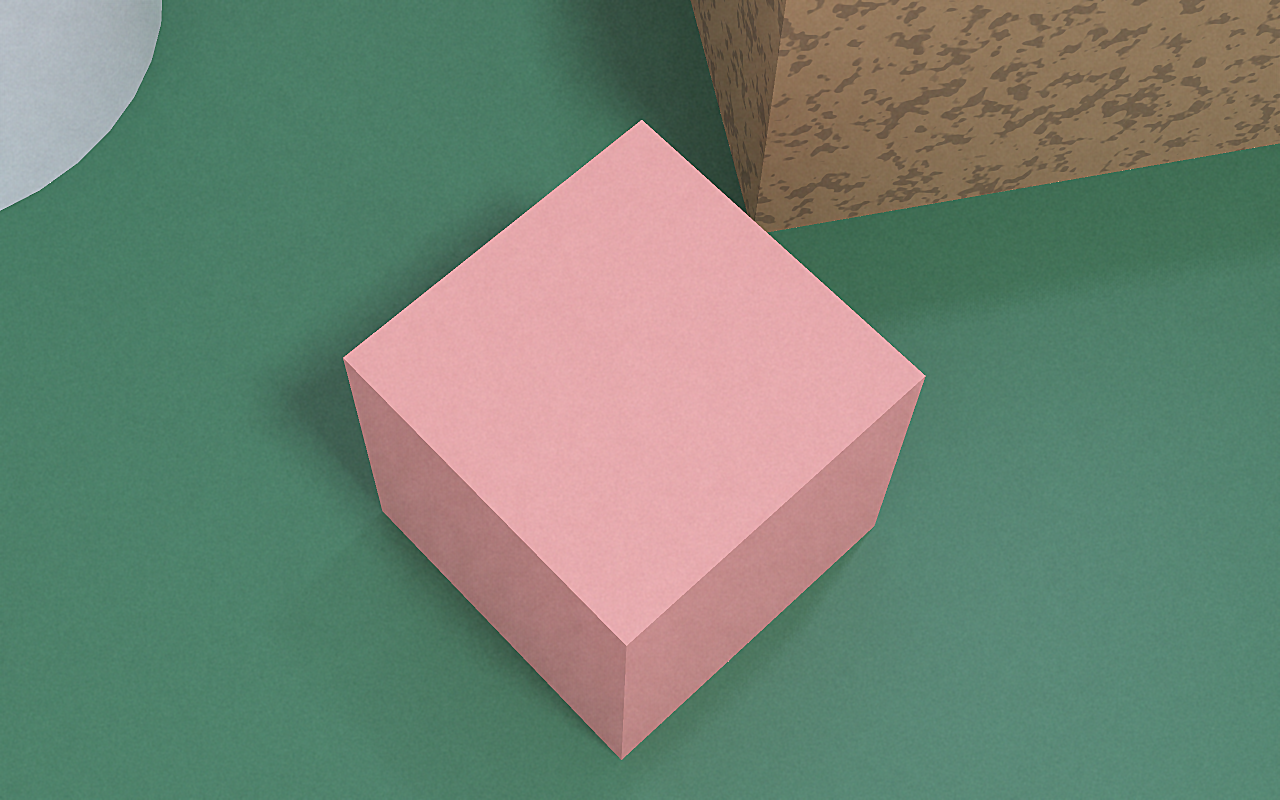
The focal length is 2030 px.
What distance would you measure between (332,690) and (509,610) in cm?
3.0

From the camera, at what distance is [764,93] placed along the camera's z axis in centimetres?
28.3

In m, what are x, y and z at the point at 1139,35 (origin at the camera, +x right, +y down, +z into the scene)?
(0.070, -0.051, 0.283)

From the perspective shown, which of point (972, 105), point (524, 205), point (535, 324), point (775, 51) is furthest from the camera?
point (524, 205)

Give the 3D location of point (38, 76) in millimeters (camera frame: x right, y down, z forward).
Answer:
(-87, -47, 294)

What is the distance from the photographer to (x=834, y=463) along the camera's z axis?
0.244 metres

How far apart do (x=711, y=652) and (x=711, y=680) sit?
0.043ft

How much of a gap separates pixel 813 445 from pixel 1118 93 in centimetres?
8.9

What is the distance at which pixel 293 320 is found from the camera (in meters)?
0.305

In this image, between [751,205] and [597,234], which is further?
[751,205]

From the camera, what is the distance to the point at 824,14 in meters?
0.263

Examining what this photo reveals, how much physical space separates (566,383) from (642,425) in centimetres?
1.1

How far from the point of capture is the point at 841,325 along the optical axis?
0.250 m

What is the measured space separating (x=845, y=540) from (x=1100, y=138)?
7.6cm

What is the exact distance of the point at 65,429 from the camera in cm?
29.7

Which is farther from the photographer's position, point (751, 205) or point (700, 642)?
point (751, 205)

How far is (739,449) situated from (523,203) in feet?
0.282

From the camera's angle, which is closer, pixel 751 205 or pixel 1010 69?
pixel 1010 69

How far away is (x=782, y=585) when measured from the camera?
0.899ft

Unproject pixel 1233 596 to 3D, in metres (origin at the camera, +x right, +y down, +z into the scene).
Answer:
(0.085, 0.028, 0.289)

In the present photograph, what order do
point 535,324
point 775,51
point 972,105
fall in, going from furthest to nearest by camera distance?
1. point 972,105
2. point 775,51
3. point 535,324

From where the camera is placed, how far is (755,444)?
24.3cm

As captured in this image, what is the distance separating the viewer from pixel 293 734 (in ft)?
0.913
